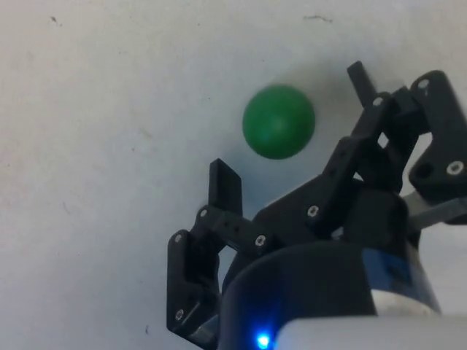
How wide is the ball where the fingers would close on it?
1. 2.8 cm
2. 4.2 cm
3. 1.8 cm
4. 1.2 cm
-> 2
